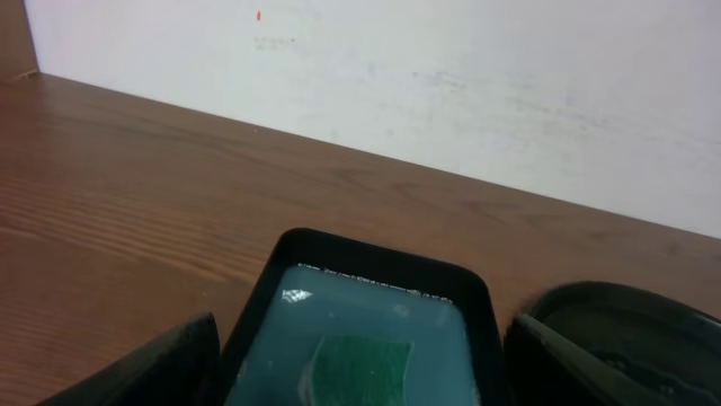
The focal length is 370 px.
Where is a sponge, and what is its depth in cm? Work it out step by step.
Position in the image: (358, 364)
Edges: (311, 371), (406, 371)
Size in the image = 406 − 311 = 95 px
Real size ≈ 7.1 cm
Depth = focal length × real size / size in the image = 370 × 7.1 / 95 = 27.7 cm
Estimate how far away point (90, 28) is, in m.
0.509
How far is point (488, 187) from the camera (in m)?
0.606
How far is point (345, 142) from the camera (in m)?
0.589
